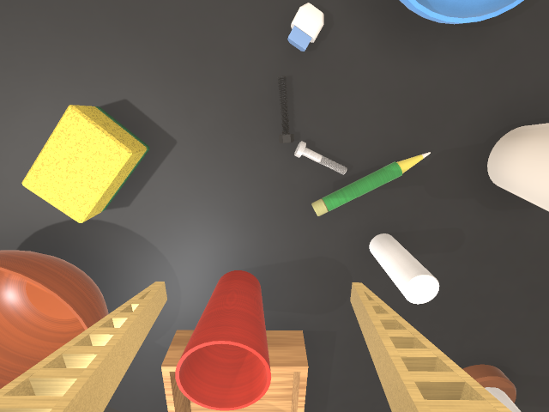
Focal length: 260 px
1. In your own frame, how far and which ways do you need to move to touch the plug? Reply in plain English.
Move the gripper 3.2 cm to the right, 15.6 cm up and 12.9 cm forward.
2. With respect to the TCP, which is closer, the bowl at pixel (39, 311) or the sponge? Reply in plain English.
The closer one is the sponge.
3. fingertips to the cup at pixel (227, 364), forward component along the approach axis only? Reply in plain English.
7.3 cm more.
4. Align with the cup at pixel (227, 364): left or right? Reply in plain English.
Left, no doubt.
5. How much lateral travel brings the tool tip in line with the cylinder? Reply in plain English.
About 12.0 cm to the right, I think.
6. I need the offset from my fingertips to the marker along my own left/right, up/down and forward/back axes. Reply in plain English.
Should be 9.5 cm to the right, 2.5 cm up and 13.3 cm forward.
